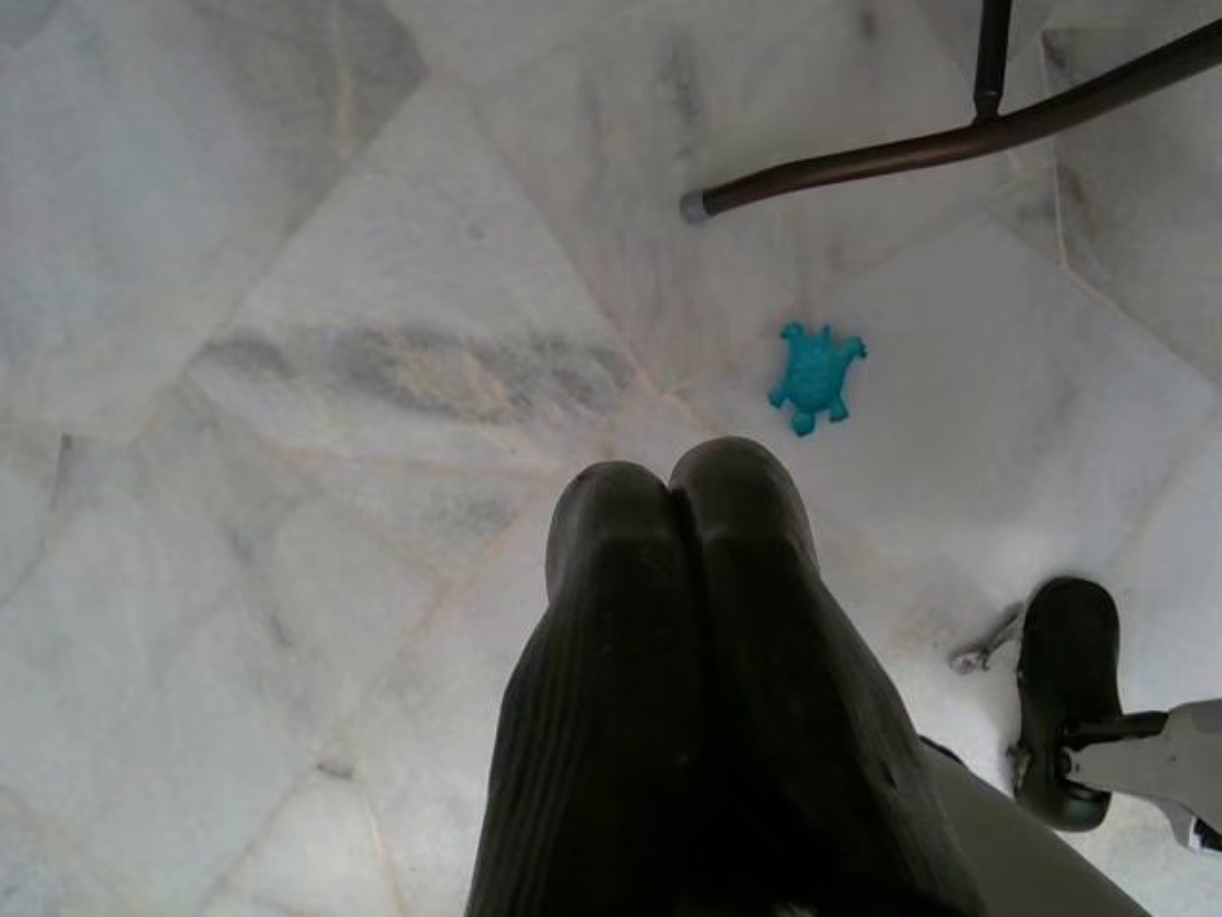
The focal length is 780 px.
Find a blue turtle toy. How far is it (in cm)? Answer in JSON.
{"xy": [818, 373], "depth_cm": 63.8}
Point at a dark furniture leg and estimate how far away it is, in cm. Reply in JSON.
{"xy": [915, 142], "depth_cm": 52.5}
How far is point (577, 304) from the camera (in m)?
0.674
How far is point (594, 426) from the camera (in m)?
0.666
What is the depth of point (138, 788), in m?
0.682
